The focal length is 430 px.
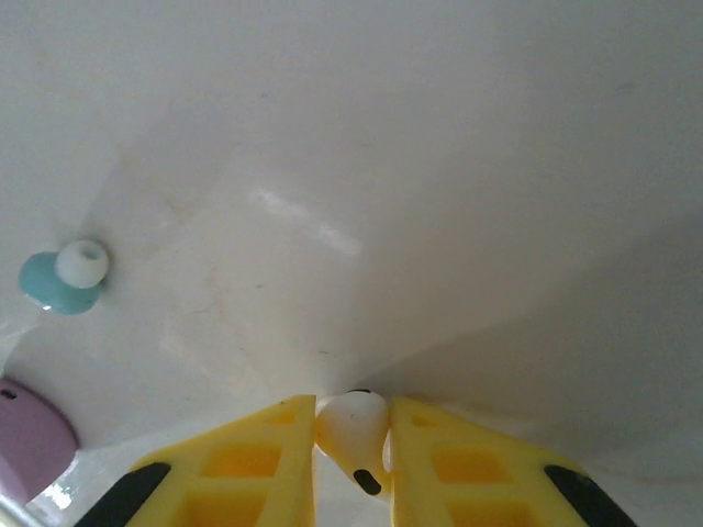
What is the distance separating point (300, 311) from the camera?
3.78 inches

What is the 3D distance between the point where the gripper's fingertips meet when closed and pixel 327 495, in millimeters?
42

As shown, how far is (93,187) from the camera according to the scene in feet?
0.357

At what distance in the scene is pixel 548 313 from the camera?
7.2cm

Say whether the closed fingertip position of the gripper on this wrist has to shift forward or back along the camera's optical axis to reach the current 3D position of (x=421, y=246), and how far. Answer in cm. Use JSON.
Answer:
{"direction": "back", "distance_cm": 1.7}

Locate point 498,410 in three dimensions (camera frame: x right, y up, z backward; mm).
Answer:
(29, -29, -84)

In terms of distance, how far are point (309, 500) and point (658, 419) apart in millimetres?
59

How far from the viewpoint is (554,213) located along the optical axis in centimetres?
6.5

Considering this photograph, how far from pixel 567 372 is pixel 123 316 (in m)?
0.118

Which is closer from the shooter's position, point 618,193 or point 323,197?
point 618,193

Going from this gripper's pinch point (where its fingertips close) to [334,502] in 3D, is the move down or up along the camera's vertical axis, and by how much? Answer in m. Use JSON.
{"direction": "down", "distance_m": 0.034}

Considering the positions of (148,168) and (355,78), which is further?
(148,168)

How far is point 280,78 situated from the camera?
75mm

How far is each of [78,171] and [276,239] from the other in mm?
60

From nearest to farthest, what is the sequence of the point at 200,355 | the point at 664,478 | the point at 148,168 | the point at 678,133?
the point at 678,133 < the point at 664,478 < the point at 148,168 < the point at 200,355

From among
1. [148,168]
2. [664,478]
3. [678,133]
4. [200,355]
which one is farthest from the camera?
[200,355]

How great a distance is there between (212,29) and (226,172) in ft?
0.086

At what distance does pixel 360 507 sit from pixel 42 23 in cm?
14.0

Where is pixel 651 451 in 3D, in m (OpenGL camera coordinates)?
(0.053, -0.033, -0.074)

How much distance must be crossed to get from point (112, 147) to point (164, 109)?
0.83 inches

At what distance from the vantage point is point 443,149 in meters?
0.068

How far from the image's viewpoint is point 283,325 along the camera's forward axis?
0.328ft

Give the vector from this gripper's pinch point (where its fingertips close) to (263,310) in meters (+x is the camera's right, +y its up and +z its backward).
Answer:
(-0.021, 0.023, -0.007)

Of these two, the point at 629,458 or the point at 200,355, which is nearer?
the point at 629,458

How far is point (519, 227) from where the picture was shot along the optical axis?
0.224 feet

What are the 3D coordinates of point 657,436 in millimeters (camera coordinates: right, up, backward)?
(52, -29, -73)

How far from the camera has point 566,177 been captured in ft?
0.204
